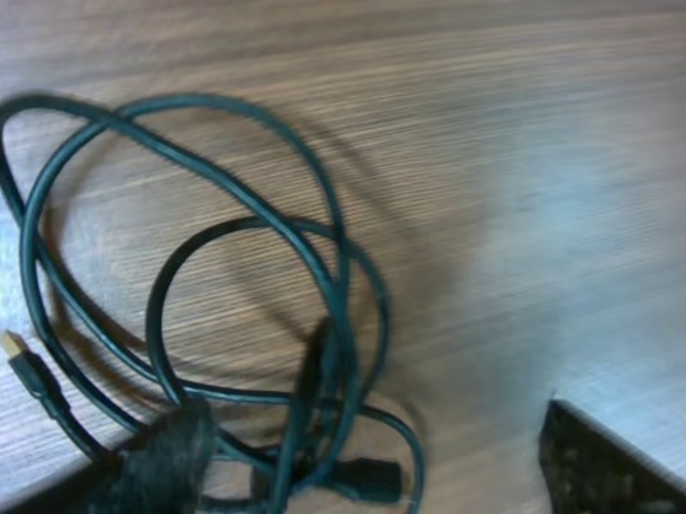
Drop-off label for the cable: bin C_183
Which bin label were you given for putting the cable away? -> C_183
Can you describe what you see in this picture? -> A dark cable lies in loose loops on a wood-grain surface, with blurry dark gripper tips at the bottom of the view.
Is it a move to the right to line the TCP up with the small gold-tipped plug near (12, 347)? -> No
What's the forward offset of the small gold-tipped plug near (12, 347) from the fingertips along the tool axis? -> Around 9.1cm
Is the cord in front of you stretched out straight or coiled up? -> Loosely coiled and tangled
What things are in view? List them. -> Dark cable, wood-grain surface, gripper tips
